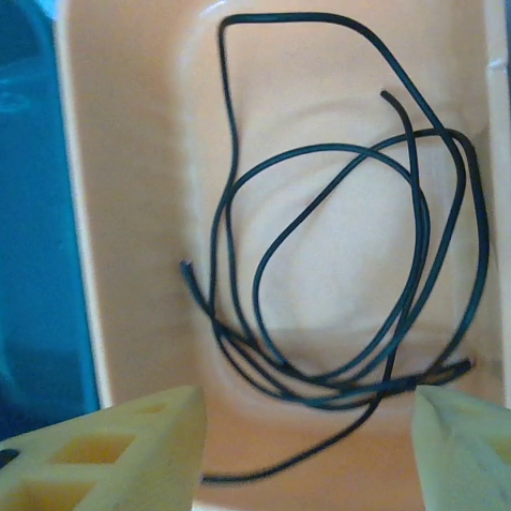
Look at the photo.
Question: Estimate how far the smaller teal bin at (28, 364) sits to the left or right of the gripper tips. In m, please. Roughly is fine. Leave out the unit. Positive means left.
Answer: 0.19

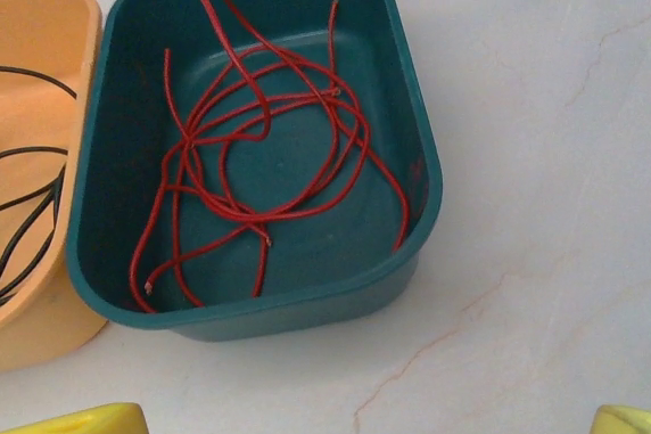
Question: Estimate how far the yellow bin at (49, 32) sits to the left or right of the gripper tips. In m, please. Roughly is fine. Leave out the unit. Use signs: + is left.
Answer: 0.22

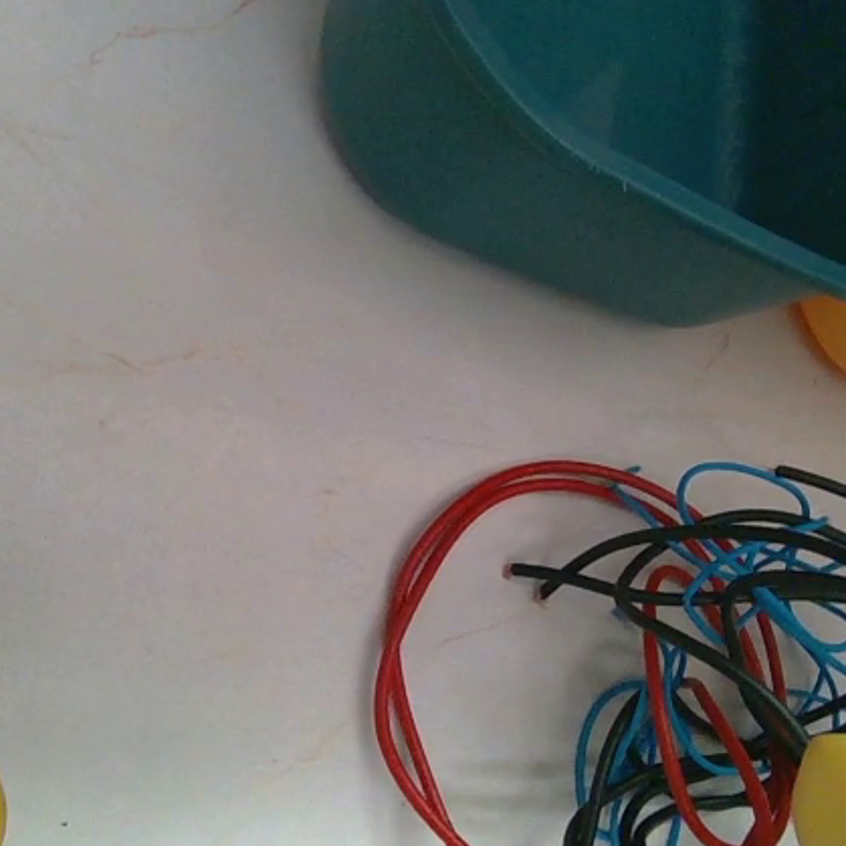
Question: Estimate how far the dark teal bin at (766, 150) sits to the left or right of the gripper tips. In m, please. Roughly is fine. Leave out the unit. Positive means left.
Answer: -0.11

